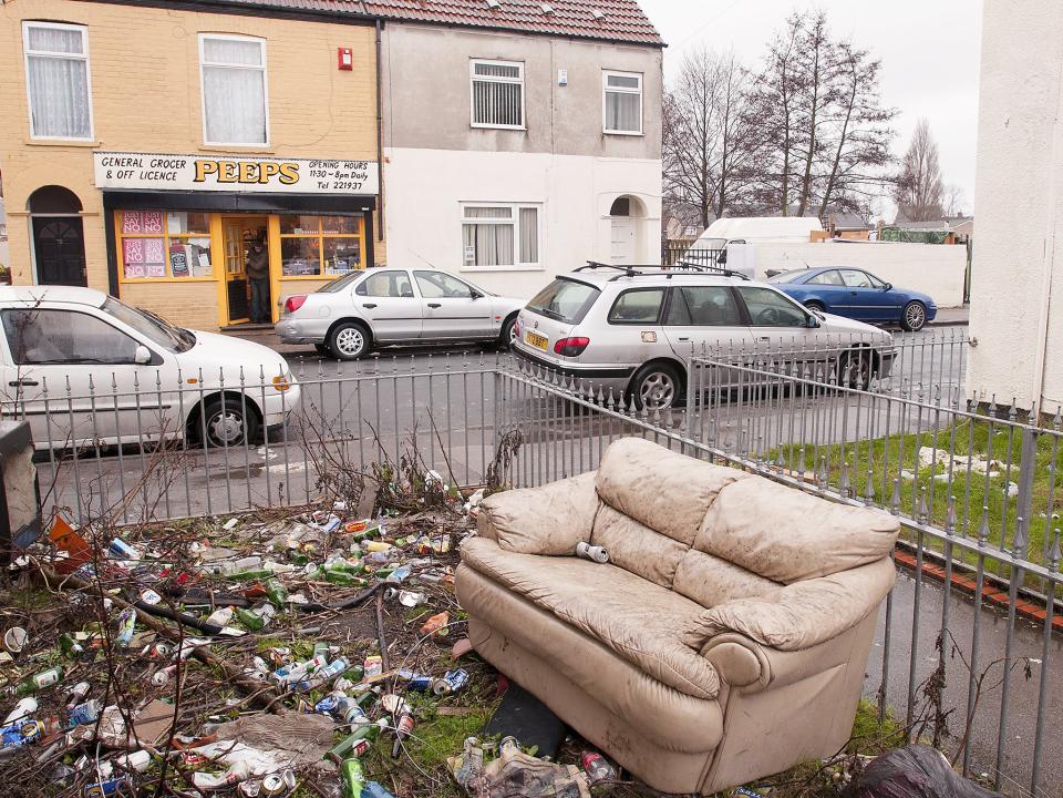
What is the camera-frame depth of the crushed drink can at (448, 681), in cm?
470.3
